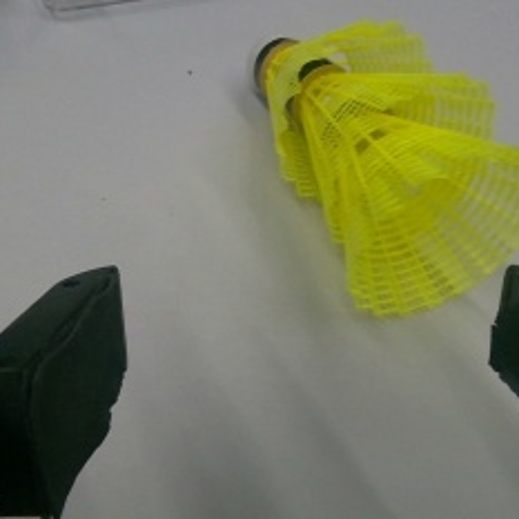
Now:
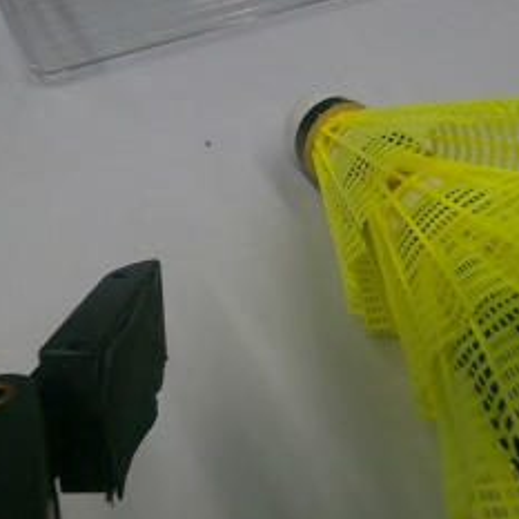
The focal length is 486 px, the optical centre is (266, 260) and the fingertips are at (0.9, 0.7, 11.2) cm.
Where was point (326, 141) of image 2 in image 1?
[274, 69]
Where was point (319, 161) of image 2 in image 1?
[269, 84]
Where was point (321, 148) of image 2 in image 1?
[271, 74]
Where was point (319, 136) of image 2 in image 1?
[270, 67]
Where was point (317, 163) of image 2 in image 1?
[268, 86]
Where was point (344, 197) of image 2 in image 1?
[284, 105]
